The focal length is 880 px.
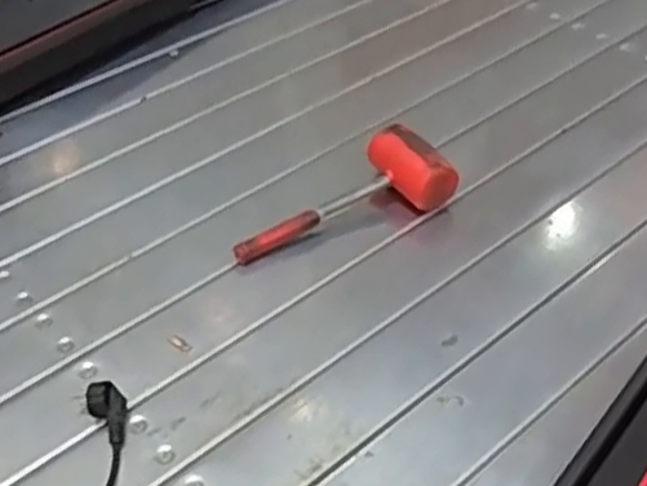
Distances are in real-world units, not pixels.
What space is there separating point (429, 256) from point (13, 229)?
0.581m

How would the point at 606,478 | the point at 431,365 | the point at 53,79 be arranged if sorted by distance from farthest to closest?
the point at 53,79 > the point at 431,365 > the point at 606,478

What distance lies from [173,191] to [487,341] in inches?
20.45

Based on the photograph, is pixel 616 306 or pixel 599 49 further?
pixel 599 49

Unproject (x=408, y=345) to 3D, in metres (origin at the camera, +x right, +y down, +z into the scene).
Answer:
(0.101, 0.121, 1.041)

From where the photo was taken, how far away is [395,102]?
1.515 metres

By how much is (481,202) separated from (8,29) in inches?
38.74

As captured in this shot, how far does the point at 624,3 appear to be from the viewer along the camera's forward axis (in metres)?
1.770

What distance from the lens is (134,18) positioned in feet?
5.352

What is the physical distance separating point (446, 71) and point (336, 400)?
816 mm

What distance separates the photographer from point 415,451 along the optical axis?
0.932m

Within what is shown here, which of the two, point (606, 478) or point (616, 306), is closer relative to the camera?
point (606, 478)

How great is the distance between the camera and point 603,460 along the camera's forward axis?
829mm

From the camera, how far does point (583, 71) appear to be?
155.0cm

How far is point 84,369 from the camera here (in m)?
1.021

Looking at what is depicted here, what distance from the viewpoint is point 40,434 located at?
37.85 inches

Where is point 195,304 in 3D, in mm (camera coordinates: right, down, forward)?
(-161, 77, 1111)

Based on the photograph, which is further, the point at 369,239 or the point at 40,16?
the point at 40,16

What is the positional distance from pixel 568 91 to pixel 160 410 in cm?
91.3

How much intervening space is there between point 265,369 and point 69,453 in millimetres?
229

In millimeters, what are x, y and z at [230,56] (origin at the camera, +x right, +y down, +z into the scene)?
(-175, -352, 1667)

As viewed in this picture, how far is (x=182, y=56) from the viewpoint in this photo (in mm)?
1644

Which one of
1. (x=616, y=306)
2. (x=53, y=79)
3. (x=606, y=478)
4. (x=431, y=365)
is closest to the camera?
(x=606, y=478)
